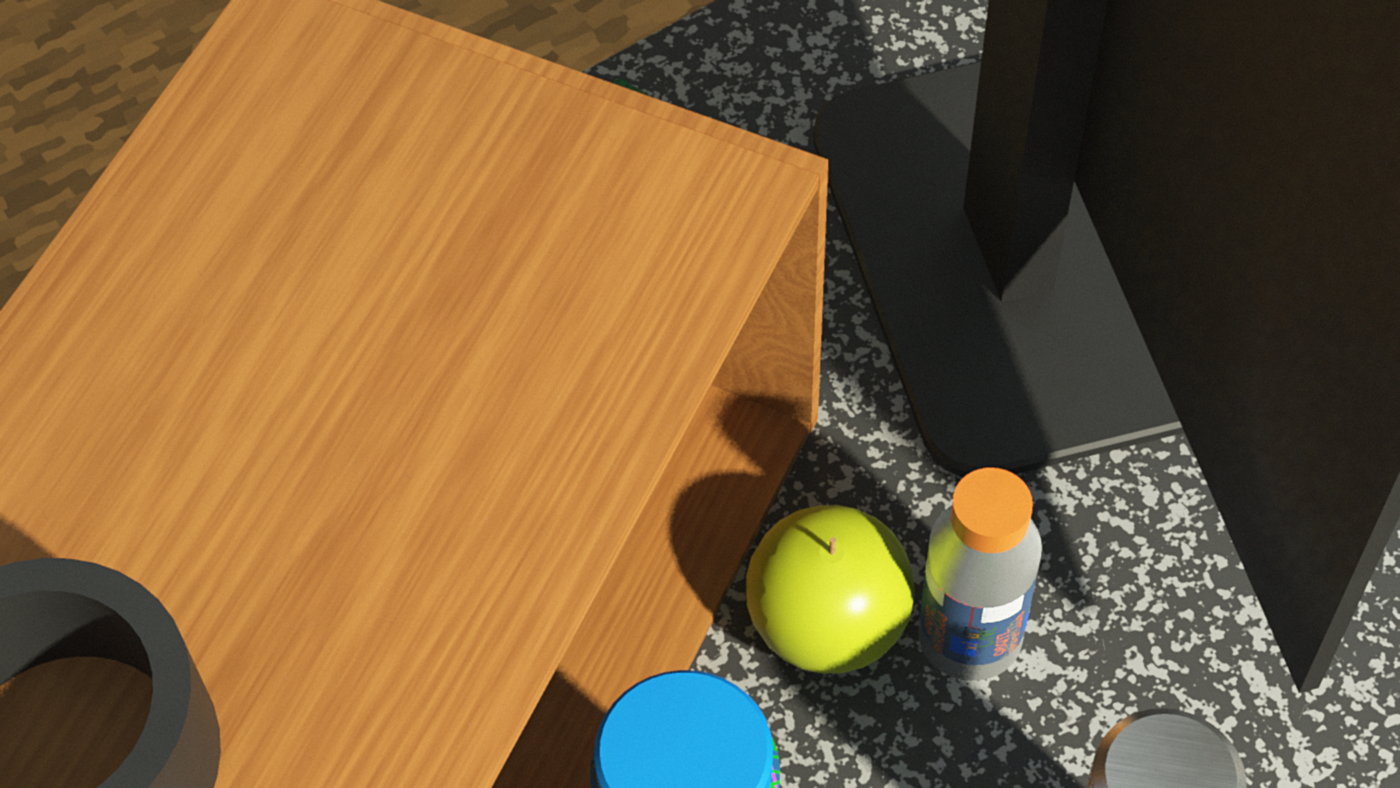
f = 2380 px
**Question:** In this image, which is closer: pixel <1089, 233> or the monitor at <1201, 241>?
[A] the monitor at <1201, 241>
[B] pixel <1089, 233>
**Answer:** [A]

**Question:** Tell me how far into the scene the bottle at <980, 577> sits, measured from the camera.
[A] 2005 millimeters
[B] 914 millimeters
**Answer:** [B]

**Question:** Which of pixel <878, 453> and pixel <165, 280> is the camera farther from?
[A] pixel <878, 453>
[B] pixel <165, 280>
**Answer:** [A]

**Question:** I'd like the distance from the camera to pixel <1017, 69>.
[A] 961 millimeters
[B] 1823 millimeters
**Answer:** [A]

